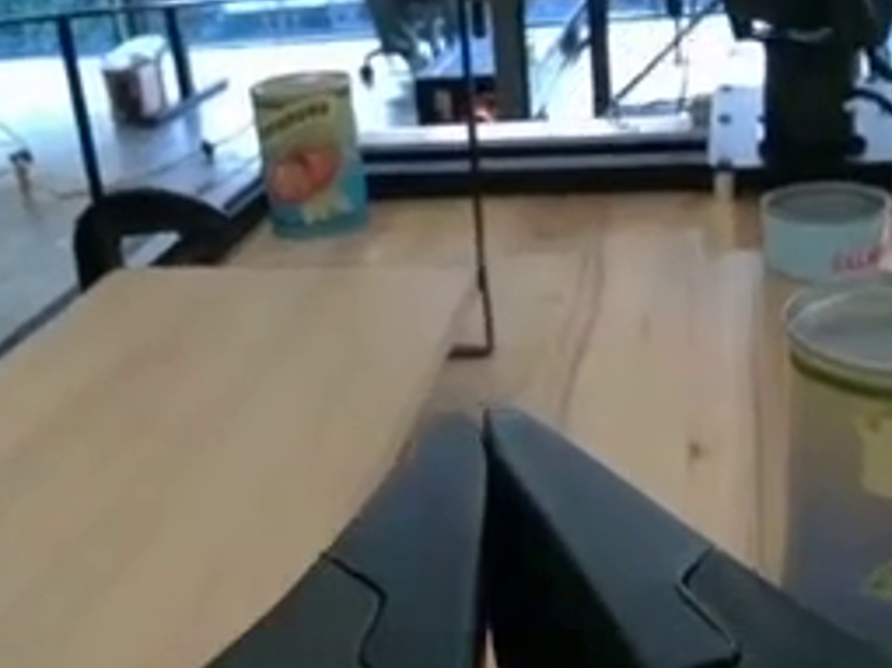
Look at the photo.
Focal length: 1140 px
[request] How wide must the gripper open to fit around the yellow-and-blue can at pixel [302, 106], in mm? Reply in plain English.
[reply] The yellow-and-blue can at pixel [302, 106] is approximately 60 mm in width.
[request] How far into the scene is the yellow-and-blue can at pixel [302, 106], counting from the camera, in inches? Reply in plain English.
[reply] The distance between the lens and the yellow-and-blue can at pixel [302, 106] is 27.7 in.
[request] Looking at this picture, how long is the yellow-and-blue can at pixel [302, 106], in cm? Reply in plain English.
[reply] The object referred to as the yellow-and-blue can at pixel [302, 106] is roughly 10.3 cm long.
